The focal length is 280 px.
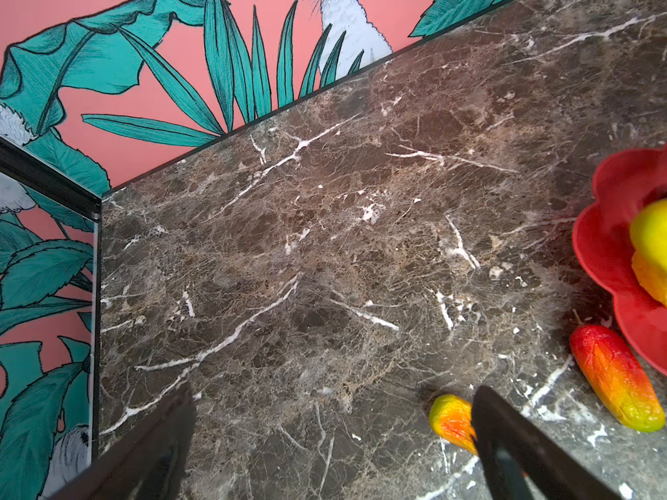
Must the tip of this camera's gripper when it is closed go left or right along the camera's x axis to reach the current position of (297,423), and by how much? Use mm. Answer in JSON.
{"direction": "left", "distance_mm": 38}

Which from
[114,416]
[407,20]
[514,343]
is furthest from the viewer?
[407,20]

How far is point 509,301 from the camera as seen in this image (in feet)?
0.987

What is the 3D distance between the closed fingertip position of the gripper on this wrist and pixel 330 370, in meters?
0.227

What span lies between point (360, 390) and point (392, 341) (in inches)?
2.28

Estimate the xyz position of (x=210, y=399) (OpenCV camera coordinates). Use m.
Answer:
(-0.140, 0.160, 0.324)

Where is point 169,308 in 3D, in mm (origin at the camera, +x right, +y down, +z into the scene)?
(-221, 73, 380)

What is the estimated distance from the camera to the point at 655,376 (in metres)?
0.255

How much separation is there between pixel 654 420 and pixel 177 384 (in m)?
0.452

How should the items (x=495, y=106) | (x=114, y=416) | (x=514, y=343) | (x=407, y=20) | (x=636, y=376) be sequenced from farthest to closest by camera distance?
(x=407, y=20) > (x=495, y=106) > (x=114, y=416) > (x=514, y=343) > (x=636, y=376)

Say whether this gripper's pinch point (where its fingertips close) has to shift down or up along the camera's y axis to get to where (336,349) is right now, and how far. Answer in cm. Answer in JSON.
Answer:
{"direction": "down", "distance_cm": 5.6}

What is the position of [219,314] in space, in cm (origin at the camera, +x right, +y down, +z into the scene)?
(-14.6, 7.7, 36.2)

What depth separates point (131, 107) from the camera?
16.94 inches

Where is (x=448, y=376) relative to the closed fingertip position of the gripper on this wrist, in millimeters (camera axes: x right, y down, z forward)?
(116, 72, 190)

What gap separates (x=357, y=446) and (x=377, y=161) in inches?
12.85

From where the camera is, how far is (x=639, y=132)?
0.341m

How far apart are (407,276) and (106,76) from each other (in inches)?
19.11

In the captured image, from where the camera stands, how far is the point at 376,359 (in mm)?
306

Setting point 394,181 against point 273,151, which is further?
point 273,151

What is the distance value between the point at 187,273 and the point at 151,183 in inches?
7.70

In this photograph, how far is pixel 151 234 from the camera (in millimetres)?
437

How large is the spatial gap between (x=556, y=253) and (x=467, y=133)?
0.607ft

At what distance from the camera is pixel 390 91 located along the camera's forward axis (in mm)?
450

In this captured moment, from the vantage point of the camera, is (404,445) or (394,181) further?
(394,181)

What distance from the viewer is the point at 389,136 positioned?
16.39 inches

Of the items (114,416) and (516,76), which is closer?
(114,416)

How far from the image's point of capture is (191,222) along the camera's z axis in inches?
16.95
